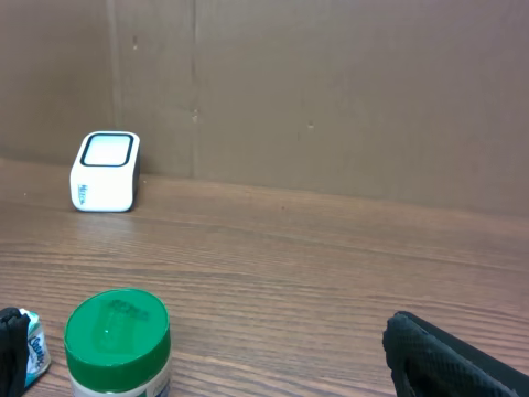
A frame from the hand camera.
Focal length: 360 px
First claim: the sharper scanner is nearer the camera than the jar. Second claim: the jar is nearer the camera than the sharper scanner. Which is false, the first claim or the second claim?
The first claim

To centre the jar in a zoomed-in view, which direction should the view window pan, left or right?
Left

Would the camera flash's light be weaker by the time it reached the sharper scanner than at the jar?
Yes

